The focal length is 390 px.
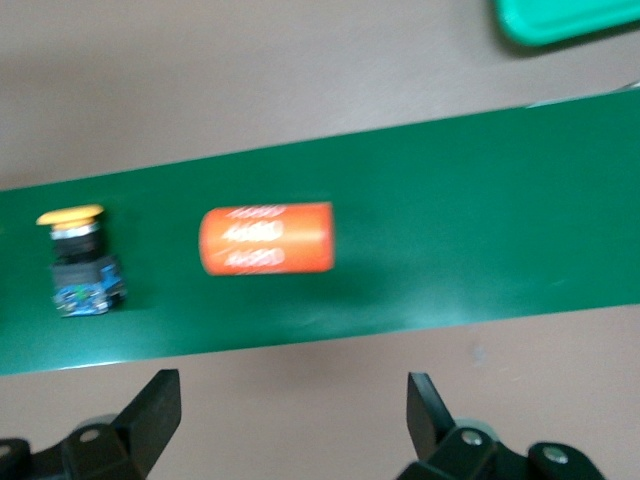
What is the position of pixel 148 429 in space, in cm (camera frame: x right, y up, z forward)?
(-5.6, -6.0, 12.3)

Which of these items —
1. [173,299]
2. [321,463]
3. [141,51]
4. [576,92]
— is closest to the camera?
[173,299]

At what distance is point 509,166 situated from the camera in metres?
0.267

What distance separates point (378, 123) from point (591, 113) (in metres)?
0.156

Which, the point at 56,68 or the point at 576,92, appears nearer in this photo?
the point at 576,92

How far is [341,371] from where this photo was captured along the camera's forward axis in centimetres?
37.0

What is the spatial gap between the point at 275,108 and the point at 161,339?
0.712ft

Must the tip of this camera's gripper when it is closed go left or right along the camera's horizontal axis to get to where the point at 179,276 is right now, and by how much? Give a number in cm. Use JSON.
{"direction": "left", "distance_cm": 9.8}

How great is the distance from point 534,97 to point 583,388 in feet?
0.877

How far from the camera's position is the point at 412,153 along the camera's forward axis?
271 mm

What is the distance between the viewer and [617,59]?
316 millimetres

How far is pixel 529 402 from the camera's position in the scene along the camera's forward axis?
1.183 feet

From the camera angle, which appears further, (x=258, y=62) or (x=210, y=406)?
(x=210, y=406)

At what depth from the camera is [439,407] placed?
121 mm

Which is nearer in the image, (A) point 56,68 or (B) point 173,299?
(B) point 173,299

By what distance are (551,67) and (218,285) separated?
0.326 metres

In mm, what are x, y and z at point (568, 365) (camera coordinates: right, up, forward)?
(226, -114, 353)

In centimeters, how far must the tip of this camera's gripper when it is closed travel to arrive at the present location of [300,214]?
11.1

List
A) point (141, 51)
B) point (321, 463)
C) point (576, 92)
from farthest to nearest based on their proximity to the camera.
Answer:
point (321, 463)
point (141, 51)
point (576, 92)

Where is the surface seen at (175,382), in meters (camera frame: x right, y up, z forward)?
(-0.056, -0.054, 0.147)

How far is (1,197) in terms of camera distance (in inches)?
11.57

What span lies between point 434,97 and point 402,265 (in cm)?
15.6

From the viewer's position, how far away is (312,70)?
338 millimetres

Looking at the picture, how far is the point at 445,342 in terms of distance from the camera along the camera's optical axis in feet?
1.175

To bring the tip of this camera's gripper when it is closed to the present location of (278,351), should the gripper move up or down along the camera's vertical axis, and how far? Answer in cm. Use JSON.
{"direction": "down", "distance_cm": 4.6}

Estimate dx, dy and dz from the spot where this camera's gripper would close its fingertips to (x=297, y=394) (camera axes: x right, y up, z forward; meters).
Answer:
(-0.014, -0.090, 0.214)

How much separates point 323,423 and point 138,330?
19.8 cm
